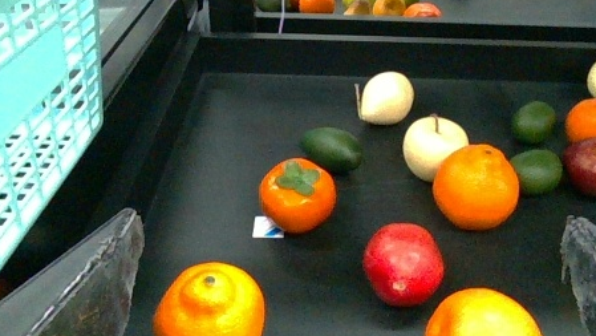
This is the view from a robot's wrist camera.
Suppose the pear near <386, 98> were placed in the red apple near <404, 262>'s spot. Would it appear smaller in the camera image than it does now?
no

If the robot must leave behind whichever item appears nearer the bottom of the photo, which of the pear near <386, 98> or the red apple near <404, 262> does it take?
the pear

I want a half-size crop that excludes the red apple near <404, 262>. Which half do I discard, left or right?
right

